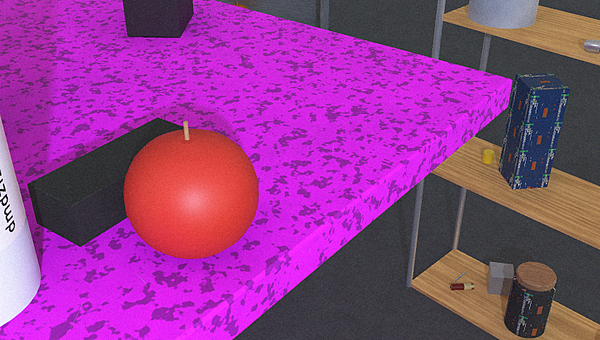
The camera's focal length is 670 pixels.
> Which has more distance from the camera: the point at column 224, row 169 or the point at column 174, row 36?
point at column 174, row 36
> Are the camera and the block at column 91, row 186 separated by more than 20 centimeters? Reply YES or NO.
YES
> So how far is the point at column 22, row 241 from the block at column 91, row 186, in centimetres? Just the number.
6.1
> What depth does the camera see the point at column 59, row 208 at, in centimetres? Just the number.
37.7
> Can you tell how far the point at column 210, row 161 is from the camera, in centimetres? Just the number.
34.2
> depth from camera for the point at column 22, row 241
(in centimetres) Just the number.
33.2
